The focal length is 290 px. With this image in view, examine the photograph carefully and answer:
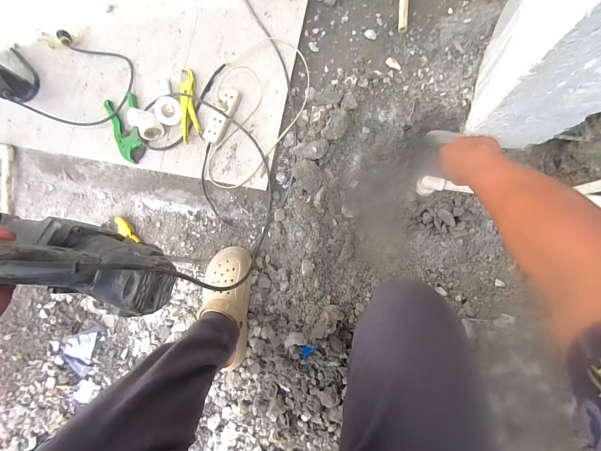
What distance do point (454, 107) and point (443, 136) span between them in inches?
4.09

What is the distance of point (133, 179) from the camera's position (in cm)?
79.2

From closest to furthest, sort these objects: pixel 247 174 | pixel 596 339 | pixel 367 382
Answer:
pixel 596 339, pixel 367 382, pixel 247 174

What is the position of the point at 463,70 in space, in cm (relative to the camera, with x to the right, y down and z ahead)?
(41.3, -39.3, 72.7)

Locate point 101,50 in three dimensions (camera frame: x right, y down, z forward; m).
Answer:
(-0.572, -0.502, 0.828)

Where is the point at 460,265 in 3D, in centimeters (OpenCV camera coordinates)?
(35.5, 8.8, 63.7)

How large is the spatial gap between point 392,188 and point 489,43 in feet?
1.37

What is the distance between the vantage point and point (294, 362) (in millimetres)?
673

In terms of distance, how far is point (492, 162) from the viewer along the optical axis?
0.37 m

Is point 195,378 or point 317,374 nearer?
point 195,378

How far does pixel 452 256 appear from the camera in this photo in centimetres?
64.8

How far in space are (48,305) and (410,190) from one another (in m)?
1.01

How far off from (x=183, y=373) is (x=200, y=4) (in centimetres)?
90.1

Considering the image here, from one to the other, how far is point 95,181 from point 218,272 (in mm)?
472

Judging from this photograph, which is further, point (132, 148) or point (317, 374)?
point (132, 148)

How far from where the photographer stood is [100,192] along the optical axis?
2.696 feet

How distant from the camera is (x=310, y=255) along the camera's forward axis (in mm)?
663

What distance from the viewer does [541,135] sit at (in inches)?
22.57

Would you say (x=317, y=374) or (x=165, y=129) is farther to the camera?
(x=165, y=129)

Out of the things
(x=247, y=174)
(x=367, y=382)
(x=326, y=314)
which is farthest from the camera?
(x=247, y=174)

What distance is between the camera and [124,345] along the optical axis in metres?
0.76

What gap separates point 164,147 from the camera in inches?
29.76

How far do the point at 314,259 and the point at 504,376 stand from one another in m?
0.43
